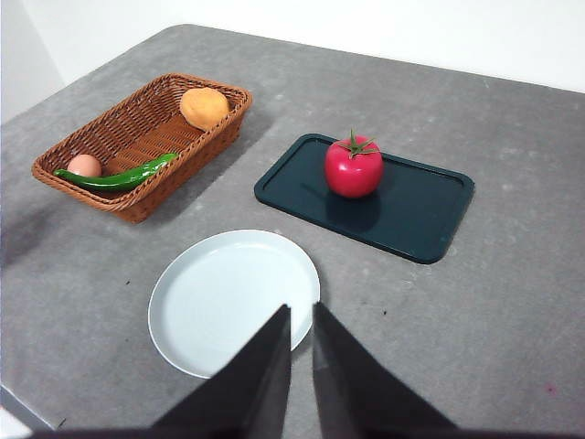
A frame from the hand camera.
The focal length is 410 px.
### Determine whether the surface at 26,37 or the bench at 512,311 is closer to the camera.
The bench at 512,311

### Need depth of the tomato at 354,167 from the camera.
Approximately 50.3 cm

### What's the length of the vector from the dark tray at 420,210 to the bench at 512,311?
Approximately 15.7 cm

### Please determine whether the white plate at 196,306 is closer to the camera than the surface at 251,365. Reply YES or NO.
NO

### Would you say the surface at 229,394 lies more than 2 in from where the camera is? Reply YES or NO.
YES

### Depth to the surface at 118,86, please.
Approximately 82.4 cm

